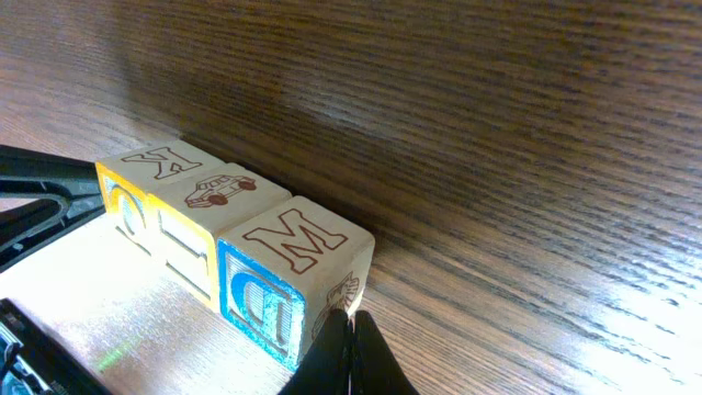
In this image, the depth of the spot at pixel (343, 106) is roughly 0.095 meters.
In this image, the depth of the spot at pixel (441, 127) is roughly 0.084 meters.
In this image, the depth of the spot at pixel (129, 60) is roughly 0.137 meters.
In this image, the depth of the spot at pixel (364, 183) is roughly 0.101 meters.
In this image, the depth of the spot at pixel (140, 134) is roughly 0.152 meters.
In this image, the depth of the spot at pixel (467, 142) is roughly 0.082 meters.
